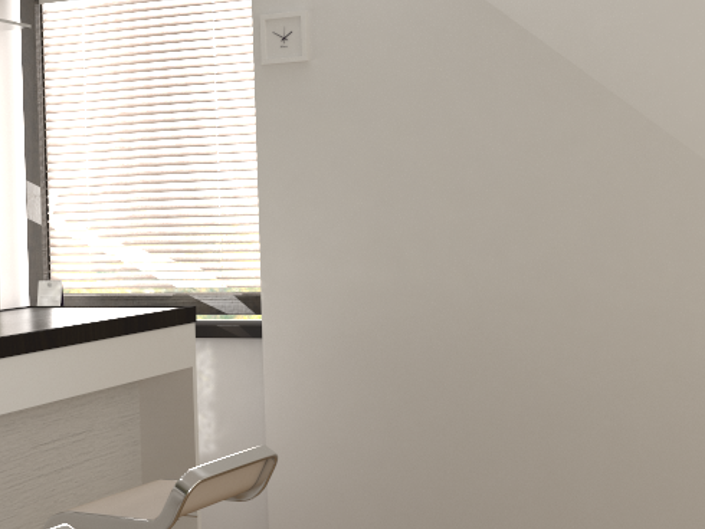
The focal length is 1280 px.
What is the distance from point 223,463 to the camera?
9.74ft

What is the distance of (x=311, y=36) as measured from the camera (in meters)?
4.51

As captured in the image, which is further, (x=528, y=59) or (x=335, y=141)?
(x=335, y=141)

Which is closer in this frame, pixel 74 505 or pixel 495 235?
pixel 74 505

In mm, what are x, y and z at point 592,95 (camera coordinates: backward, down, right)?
(-4154, -550, 777)

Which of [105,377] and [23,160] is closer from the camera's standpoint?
[105,377]

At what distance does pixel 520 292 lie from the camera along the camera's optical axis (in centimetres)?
428

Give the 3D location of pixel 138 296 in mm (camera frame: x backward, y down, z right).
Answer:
(-5133, 130, -863)

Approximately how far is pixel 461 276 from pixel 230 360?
39.5 inches

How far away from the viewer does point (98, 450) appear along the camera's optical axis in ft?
13.1

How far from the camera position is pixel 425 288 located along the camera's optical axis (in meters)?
4.40

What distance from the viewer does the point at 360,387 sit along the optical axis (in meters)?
4.51

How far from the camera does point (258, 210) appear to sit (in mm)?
4966

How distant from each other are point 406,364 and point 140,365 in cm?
102

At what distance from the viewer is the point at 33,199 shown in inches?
209

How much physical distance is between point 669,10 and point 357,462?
1.86m

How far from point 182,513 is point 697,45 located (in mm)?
2221

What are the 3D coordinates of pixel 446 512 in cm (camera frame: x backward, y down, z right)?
(-441, 84, 32)

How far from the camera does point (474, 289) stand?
14.2ft

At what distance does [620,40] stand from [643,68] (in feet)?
0.38

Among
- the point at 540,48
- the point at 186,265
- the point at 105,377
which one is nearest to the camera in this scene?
the point at 105,377

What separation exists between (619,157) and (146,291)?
34.6 ft

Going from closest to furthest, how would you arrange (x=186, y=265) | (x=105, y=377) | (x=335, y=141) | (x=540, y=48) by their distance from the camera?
1. (x=105, y=377)
2. (x=540, y=48)
3. (x=335, y=141)
4. (x=186, y=265)
